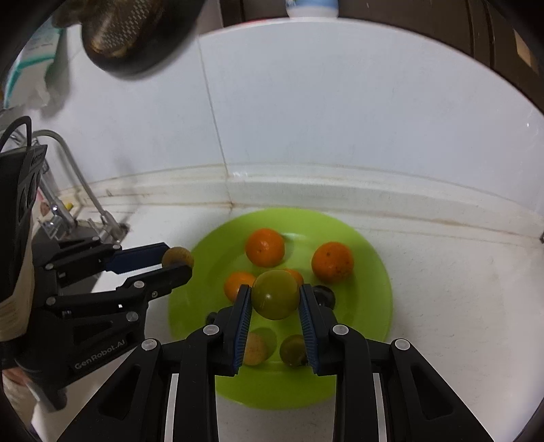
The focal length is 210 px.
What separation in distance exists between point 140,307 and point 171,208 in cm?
26.6

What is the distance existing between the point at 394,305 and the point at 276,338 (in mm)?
122

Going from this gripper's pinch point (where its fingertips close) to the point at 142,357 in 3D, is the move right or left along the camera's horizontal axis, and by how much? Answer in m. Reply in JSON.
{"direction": "left", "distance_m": 0.048}

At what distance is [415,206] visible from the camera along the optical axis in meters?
0.242

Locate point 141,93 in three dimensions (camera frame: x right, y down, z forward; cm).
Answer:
(-18.7, -19.7, 20.0)

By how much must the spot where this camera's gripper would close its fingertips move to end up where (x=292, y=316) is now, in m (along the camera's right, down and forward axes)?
(0.015, 0.040, 0.053)

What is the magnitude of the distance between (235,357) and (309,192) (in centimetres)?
23.4

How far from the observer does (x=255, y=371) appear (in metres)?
0.145

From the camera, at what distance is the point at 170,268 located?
0.138 meters

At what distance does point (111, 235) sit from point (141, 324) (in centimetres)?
30.3

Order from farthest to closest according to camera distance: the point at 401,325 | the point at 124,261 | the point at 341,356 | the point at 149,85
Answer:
the point at 149,85, the point at 401,325, the point at 124,261, the point at 341,356

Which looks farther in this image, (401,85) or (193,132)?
(193,132)

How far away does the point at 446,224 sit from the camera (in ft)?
0.790

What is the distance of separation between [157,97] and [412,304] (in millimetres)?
400

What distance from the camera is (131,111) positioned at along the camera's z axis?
221 millimetres

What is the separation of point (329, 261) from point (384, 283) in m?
0.060

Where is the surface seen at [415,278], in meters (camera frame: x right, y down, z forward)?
(0.159, 0.051, 0.196)

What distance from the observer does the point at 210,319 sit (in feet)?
0.534

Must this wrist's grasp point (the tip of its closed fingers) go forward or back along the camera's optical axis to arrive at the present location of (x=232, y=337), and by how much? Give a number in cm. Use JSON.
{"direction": "back", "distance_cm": 5.8}

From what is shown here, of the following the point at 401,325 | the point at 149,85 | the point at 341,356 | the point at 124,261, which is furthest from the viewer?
the point at 149,85

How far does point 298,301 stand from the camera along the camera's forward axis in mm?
109

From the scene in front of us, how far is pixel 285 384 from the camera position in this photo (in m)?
0.134

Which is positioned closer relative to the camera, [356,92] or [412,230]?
[356,92]

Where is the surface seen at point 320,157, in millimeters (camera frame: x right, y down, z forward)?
(57, -95, 244)

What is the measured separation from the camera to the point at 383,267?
7.41 inches

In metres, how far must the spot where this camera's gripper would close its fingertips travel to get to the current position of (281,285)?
0.024

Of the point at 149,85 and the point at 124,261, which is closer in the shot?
the point at 124,261
